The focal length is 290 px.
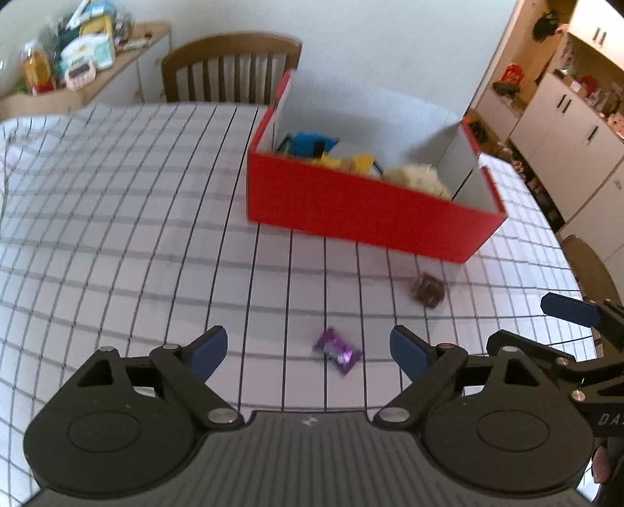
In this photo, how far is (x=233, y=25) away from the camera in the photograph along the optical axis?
76.4 centimetres

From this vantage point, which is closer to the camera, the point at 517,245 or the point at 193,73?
the point at 517,245

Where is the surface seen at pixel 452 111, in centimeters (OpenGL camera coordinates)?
(65.9, 67.8, -109.6)

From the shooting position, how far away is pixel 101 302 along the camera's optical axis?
0.816 ft

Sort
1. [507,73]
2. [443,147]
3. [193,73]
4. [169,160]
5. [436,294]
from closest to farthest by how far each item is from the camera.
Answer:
1. [436,294]
2. [169,160]
3. [443,147]
4. [193,73]
5. [507,73]

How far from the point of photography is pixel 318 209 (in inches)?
11.63

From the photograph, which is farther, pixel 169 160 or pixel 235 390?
pixel 169 160

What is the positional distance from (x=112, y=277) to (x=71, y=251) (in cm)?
8.0

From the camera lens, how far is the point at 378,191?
0.258 meters

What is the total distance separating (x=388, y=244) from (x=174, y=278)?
24.2 cm

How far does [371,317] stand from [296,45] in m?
0.868

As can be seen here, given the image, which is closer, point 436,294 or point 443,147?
point 436,294

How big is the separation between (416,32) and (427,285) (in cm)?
104.4

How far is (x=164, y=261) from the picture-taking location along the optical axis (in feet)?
0.945

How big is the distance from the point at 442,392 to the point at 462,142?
41.1 centimetres

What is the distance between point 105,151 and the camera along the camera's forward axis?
36.5 centimetres

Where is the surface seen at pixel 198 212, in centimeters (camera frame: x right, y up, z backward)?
(-13.1, 5.6, -32.9)

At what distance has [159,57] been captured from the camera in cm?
70.7

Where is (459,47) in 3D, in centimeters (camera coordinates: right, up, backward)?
(60.2, 84.6, -81.5)

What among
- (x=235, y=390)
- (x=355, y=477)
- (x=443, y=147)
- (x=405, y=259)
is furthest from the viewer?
(x=443, y=147)

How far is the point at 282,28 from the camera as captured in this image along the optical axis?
31.25 inches

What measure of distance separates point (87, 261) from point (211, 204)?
6.69 inches

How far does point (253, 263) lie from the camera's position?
1.000 ft
